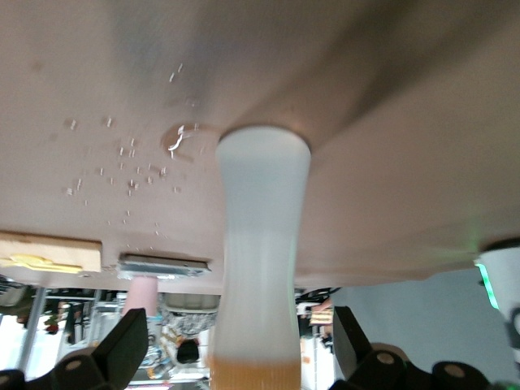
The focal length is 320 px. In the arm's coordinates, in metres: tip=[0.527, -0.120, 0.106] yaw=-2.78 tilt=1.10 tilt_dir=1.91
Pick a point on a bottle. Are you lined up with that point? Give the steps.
Bottle: pixel (257, 267)
Spot straight below the gripper: (252, 121)
Gap right in the image ~ 0.008 m
Gap up in the image ~ -0.013 m
Image right, in the arm's axes = (cos(yaw), sin(yaw)) = (cos(-2.78), sin(-2.78)) = (-0.935, -0.354)
Image up, in the arm's axes = (-sin(yaw), cos(yaw)) = (0.354, -0.935)
Move = gap right * image right + gap up * image up = 0.008 * (-0.935, -0.354) + (-0.013) * (0.354, -0.935) = (-0.012, 0.009) m
New position = tip + move = (0.527, -0.120) + (-0.012, 0.009) = (0.515, -0.111) m
Distance to move = sqrt((-0.012)**2 + 0.009**2) = 0.015 m
Lined up (within 0.02 m)? 0.015 < 0.02, so yes
